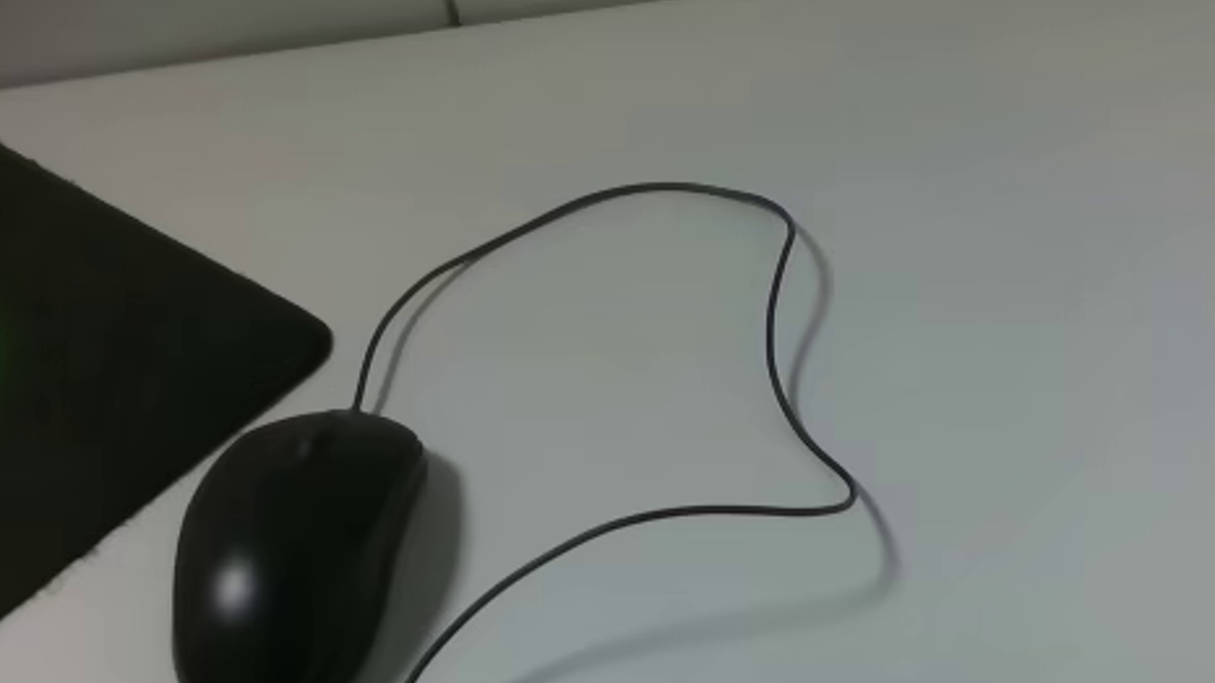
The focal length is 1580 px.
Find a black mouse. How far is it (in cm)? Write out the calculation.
Position in the image: (295, 520)
Edge pixels: (181, 540), (385, 603)
Size in pixels = √((385 − 181)² + (603 − 540)²) = 214 px
Real size ≈ 5.8 cm
Depth = focal length × real size / size in pixels = 1580 × 5.8 / 214 = 42.8 cm
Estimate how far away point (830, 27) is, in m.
0.66
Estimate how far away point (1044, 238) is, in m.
0.56
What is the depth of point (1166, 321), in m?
0.53
